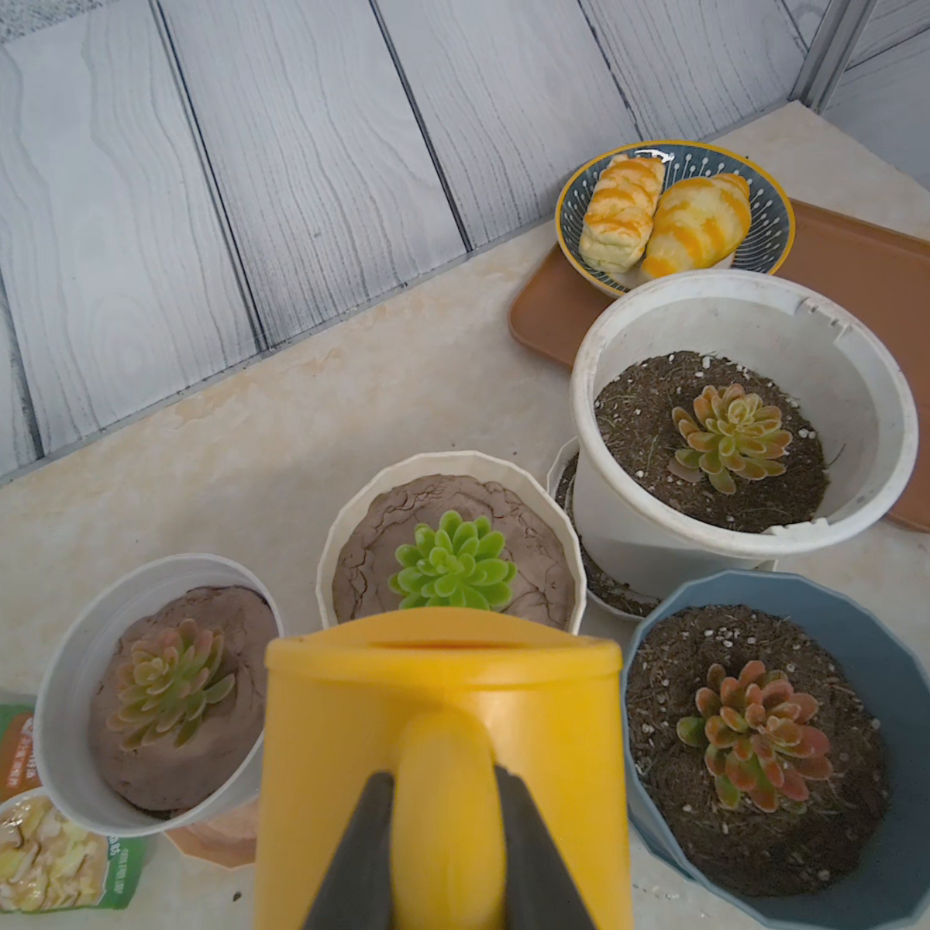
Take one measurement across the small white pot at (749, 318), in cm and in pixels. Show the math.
Physical size ≈ 16.4 cm
Edge pixels: (686, 273), (773, 558)
Apparent size = √((773 − 686)² + (558 − 273)²) = 298 px
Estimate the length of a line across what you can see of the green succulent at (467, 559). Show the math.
Physical size ≈ 5.8 cm
Edge pixels: (397, 559), (508, 560)
Apparent size = √((508 − 397)² + (560 − 559)²) = 111 px
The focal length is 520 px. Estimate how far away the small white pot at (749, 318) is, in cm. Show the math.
Distance = focal length × physical size / apparent size = 520 × 16.4 / 298 = 28.6 cm
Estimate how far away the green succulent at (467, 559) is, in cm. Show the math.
Distance = focal length × physical size / apparent size = 520 × 5.8 / 111 = 27.2 cm
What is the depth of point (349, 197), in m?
0.448
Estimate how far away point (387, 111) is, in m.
0.415
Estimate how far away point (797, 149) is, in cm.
54.7
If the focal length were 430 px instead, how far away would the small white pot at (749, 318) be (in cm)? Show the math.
Distance = focal length × physical size / apparent size = 430 × 16.4 / 298 = 23.7 cm
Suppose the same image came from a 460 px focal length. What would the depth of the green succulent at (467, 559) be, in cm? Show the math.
Distance = focal length × physical size / apparent size = 460 × 5.8 / 111 = 24.0 cm
